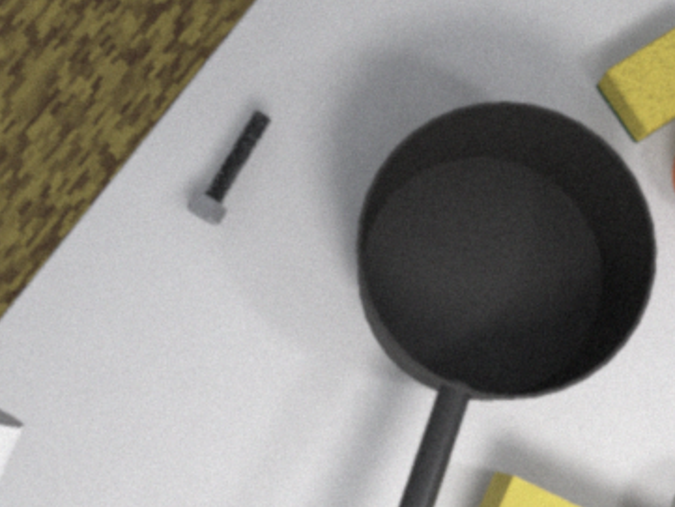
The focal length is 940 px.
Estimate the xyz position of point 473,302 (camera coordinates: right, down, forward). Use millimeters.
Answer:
(106, 38, 719)

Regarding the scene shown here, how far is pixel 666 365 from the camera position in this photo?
2.339 ft

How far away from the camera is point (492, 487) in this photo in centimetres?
67.8

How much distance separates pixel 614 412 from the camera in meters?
0.71

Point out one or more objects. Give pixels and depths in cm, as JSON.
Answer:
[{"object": "sponge", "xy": [666, 79], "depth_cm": 71.9}, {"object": "bolt", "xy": [229, 171], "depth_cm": 72.2}, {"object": "pot", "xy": [492, 283], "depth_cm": 72.2}]

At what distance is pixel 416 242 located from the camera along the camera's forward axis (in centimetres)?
72.8

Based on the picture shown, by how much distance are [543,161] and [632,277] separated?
0.12 m

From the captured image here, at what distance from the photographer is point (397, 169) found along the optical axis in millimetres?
671

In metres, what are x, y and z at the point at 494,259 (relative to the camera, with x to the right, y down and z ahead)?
(0.123, 0.004, 0.725)

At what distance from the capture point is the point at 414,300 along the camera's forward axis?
72.0 centimetres

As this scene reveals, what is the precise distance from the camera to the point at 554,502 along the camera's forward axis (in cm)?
62.0

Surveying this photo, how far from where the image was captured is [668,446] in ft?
2.30
